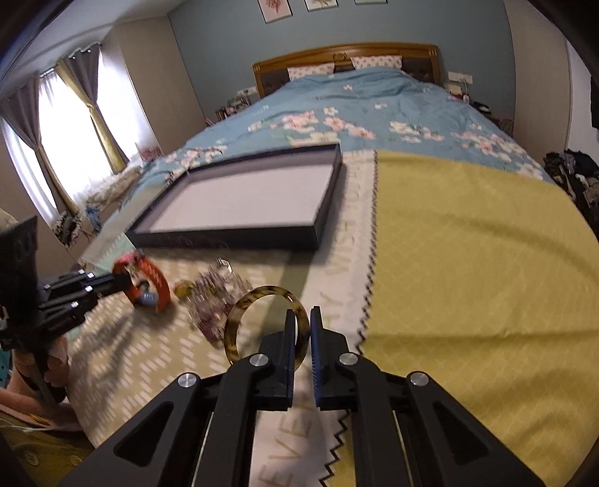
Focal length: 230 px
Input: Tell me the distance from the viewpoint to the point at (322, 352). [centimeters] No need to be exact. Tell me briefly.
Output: It's about 8 centimeters away.
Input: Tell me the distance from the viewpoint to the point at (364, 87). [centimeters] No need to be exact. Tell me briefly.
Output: It's about 122 centimeters away.
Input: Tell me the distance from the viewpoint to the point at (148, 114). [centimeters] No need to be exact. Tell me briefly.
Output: It's about 166 centimeters away.
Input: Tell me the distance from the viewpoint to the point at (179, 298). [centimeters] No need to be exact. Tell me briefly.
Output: It's about 20 centimeters away.
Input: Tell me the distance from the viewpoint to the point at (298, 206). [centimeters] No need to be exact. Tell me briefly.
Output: It's about 25 centimeters away.
